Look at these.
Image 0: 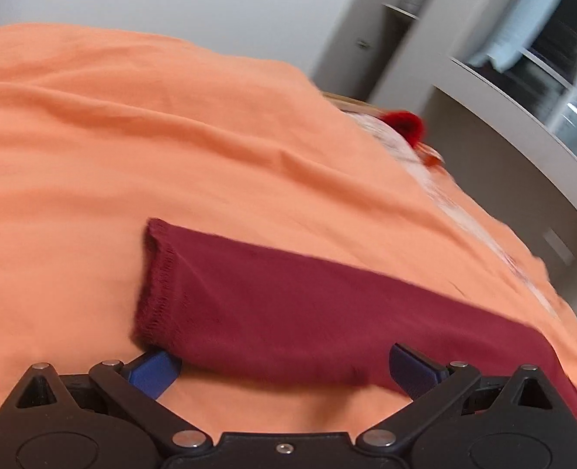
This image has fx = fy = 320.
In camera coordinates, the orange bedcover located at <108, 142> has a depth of 21.7 centimeters.
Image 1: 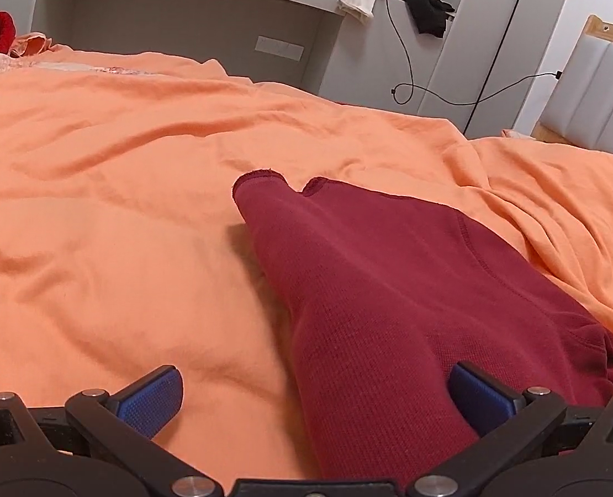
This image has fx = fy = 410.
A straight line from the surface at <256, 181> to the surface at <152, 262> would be 7.9 centimeters long.
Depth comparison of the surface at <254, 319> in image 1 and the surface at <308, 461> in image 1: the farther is the surface at <254, 319> in image 1.
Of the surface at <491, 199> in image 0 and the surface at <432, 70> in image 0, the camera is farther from the surface at <491, 199> in image 0.
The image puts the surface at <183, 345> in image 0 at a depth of 13.4 centimeters.
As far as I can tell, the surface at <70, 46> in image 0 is 22.2 centimeters from the camera.
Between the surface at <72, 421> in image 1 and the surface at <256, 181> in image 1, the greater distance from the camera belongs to the surface at <256, 181> in image 1.
